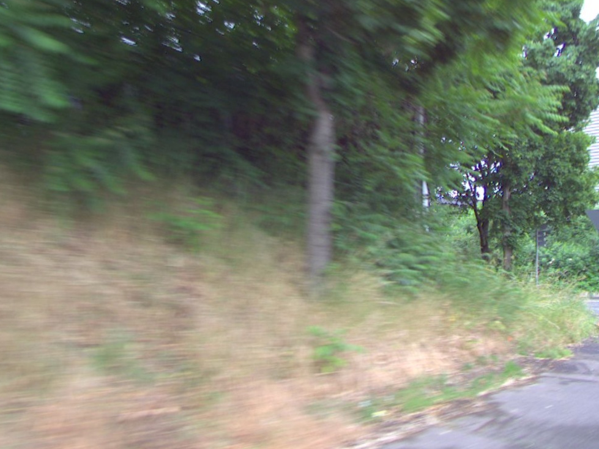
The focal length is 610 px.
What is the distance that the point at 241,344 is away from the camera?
18.3 ft

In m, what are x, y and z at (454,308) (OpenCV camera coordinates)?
(2.22, 1.18, 9.08)

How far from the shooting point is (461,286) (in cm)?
1019

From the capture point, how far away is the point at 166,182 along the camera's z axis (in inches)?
286

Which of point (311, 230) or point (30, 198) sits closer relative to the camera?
point (30, 198)

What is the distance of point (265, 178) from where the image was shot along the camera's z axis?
9.50 m

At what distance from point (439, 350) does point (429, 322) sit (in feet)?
1.34

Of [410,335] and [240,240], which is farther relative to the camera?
[410,335]

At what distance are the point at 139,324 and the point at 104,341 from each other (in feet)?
1.67

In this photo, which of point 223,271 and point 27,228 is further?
point 223,271

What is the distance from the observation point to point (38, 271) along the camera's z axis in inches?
194

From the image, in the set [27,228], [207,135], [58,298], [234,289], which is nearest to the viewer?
[58,298]

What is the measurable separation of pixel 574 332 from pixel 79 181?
34.7ft

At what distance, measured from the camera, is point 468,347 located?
910 centimetres

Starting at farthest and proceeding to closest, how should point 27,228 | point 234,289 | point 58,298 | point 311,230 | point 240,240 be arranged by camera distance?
point 311,230 > point 240,240 > point 234,289 > point 27,228 > point 58,298

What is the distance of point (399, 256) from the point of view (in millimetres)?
8424

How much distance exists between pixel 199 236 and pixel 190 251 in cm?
25

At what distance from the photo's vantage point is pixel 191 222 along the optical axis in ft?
22.8

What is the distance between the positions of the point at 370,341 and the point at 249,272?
5.18ft

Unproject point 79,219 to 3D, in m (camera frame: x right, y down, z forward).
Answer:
(-2.36, -0.06, 6.31)

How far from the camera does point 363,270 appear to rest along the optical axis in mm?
8296

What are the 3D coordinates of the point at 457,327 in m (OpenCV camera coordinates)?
(2.26, 1.45, 9.04)

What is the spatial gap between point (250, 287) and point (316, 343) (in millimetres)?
1374
